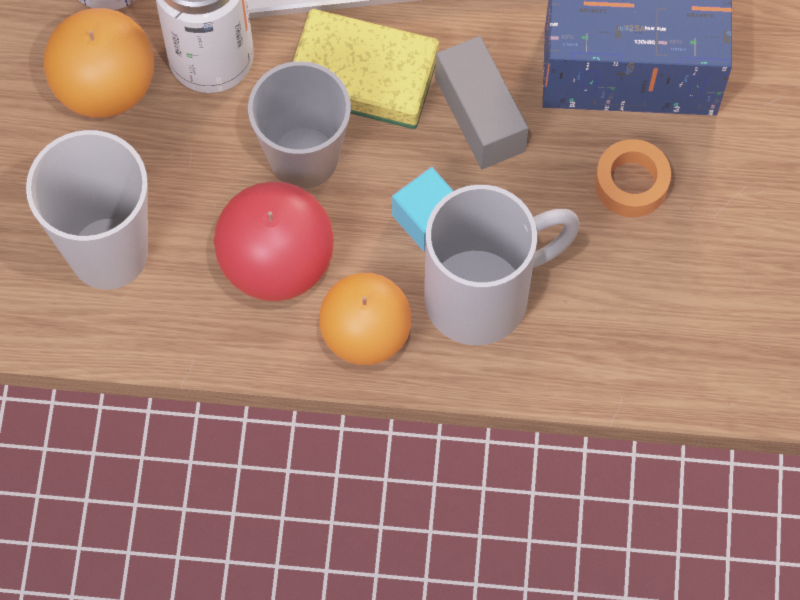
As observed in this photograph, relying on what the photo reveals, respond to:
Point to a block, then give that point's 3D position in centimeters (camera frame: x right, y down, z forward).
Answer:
(419, 204), at (1.3, -6.4, 146.0)

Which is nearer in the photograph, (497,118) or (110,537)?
(497,118)

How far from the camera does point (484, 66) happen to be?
4.895 feet

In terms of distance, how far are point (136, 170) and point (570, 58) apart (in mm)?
299

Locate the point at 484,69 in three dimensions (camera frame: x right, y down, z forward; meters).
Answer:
(0.058, -0.158, 1.491)

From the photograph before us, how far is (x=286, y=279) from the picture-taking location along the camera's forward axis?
142.0 cm

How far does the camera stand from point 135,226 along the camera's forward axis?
138.9 centimetres

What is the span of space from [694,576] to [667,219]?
0.846 m

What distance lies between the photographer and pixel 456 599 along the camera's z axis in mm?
2250

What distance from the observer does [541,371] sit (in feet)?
4.772

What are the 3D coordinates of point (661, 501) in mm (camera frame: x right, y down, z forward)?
(274, 211, 2288)

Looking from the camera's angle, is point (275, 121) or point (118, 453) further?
point (118, 453)

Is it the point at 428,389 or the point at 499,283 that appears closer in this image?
the point at 499,283

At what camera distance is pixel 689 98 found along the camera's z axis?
1499mm

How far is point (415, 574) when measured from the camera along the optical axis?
2.260m

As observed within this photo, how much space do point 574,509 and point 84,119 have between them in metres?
0.930

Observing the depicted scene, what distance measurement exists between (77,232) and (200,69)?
0.139 m

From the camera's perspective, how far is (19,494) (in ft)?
7.514
